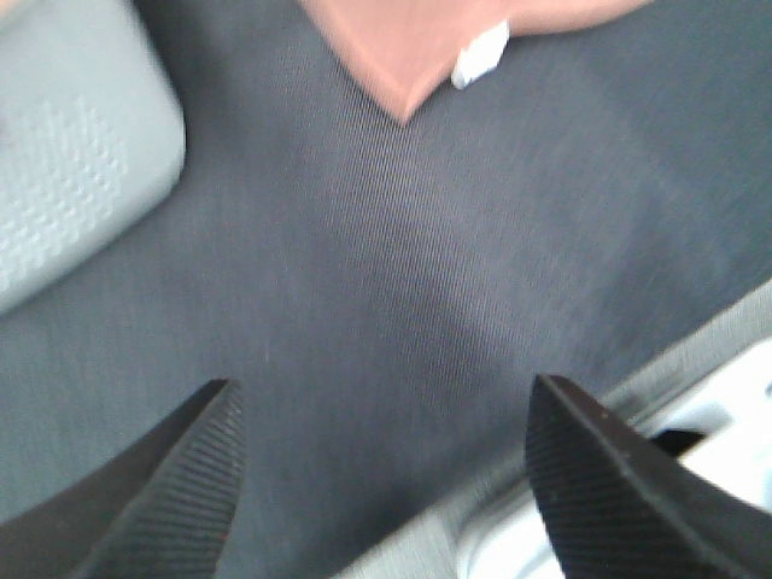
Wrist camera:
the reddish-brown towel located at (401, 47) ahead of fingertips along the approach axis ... 0.294 metres.
